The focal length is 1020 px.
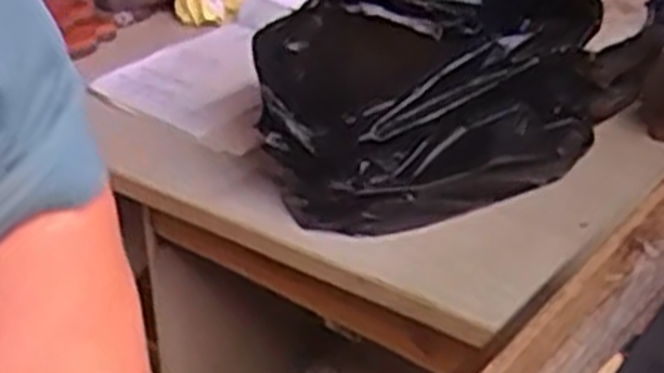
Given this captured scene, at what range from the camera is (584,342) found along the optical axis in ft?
1.69

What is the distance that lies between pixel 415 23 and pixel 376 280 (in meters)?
0.29

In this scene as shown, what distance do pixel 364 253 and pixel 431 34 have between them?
0.859 feet

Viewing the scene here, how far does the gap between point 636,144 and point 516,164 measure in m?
0.22

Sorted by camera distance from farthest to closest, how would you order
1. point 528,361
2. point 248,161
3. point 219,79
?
point 219,79 > point 248,161 > point 528,361

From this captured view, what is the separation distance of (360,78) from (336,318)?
0.793 feet

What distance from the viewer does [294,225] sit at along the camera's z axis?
39.01 inches

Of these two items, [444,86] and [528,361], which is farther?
[444,86]

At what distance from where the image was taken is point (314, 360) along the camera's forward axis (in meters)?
1.46

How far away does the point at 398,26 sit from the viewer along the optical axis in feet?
3.48

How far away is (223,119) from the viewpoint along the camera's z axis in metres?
1.31

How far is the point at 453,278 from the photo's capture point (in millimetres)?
916

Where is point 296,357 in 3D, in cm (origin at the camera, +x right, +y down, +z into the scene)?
(-5.2, 24.9, 147.7)

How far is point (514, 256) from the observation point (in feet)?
3.15

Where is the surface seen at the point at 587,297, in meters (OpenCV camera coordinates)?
(0.138, 0.060, 0.539)

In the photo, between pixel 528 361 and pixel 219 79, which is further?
pixel 219 79

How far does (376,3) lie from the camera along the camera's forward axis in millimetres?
1068

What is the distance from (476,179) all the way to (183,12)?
60.2 centimetres

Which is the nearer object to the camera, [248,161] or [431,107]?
[431,107]

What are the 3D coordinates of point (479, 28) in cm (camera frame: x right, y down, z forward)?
(15.6, -16.7, 107.7)

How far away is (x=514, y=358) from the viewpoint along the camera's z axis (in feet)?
1.65

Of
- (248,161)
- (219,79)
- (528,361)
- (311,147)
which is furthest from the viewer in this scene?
(219,79)

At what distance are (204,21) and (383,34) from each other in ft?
1.37
